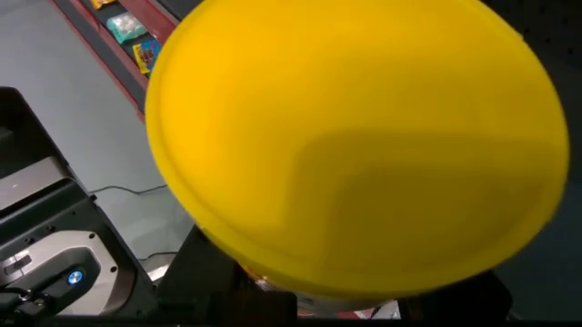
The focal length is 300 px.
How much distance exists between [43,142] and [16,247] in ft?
0.520

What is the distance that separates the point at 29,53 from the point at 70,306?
179.3cm

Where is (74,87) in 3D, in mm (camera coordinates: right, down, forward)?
(-1056, -386, 1467)

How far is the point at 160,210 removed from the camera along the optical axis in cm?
118.5

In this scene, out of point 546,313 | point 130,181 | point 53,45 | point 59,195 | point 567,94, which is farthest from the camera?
point 53,45

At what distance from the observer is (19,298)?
0.354 metres

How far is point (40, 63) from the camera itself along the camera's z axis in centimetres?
153.4

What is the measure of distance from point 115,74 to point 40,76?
38.8 cm

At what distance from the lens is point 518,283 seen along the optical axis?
209 mm

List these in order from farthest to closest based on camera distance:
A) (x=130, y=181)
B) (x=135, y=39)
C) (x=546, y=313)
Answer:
(x=130, y=181), (x=135, y=39), (x=546, y=313)

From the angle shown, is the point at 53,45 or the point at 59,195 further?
the point at 53,45

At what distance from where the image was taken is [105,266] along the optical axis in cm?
37.3

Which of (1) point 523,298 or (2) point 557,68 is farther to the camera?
(2) point 557,68

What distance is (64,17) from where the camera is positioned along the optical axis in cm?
169.5

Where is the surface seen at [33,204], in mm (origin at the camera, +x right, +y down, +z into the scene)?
(-345, 53, 404)

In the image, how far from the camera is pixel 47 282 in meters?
0.367

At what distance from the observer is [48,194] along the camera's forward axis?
413 millimetres

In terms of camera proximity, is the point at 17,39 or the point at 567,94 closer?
the point at 567,94

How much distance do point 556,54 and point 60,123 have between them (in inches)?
66.67

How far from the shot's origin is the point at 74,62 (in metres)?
1.545

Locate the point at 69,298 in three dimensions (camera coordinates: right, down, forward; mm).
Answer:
(-266, 161, 363)

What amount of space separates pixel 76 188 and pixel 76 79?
1.391m

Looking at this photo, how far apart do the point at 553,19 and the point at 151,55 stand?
929 mm
